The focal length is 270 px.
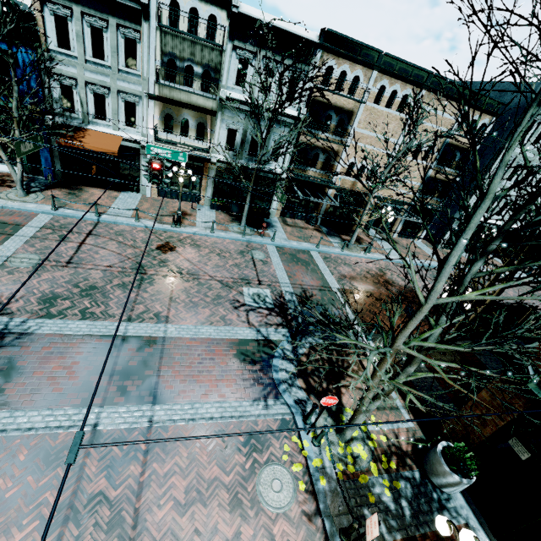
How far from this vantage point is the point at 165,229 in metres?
15.9

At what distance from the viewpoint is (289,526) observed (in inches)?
247

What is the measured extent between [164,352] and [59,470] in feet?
12.3

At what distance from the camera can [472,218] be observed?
13.5ft

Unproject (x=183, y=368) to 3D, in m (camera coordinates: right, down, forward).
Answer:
(-2.84, 3.23, 8.86)

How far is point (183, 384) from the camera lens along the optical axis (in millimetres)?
8430

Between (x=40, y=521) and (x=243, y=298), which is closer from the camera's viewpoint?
(x=40, y=521)

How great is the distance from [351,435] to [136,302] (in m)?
8.93

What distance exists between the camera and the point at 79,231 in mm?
13688

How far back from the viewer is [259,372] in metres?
9.49

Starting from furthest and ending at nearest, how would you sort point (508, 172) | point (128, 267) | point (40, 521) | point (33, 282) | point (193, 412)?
point (508, 172)
point (128, 267)
point (33, 282)
point (193, 412)
point (40, 521)

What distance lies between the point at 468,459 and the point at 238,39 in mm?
20901

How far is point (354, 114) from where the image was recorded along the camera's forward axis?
18.8 m

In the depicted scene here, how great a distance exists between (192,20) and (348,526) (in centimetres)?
2202

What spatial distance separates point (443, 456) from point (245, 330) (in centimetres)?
736

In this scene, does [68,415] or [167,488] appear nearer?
[167,488]

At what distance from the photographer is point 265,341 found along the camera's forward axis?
1074 centimetres

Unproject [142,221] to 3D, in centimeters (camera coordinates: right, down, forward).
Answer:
(-752, -291, 1589)

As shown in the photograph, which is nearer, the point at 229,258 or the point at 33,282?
the point at 33,282

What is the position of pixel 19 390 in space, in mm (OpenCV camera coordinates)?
(-6598, 3171, 7121)

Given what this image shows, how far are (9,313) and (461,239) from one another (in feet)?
41.5

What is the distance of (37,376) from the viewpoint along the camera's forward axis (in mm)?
7523

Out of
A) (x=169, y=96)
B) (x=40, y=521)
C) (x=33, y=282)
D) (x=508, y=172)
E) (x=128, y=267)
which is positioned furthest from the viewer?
(x=508, y=172)
